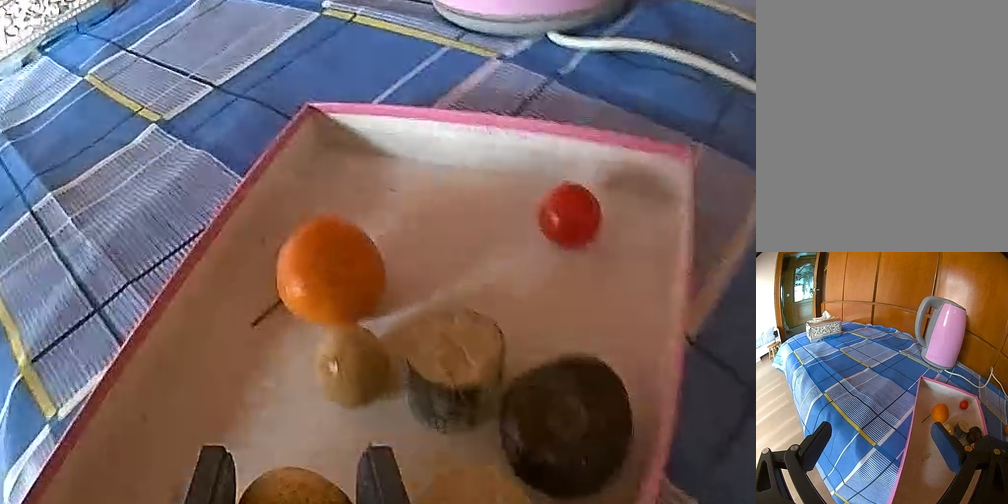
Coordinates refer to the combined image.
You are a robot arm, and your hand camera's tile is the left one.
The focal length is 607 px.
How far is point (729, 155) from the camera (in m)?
0.23
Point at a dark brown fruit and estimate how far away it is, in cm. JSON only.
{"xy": [564, 424], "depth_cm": 16.2}
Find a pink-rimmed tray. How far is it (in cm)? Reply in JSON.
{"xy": [504, 132], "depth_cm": 24.7}
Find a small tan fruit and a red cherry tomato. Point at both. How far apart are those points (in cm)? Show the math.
Small tan fruit: at (350, 364), depth ≈ 20.1 cm
Red cherry tomato: at (568, 216), depth ≈ 21.5 cm
Difference in the image plane ≈ 10.2 cm
Depth difference = 21.5 − 20.1 = 1.4 cm
Total distance = √(difference in the image plane² + depth difference²) = √(10.2² + 1.4²) = 10.3 cm
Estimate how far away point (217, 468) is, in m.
0.10
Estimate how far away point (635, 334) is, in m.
0.19
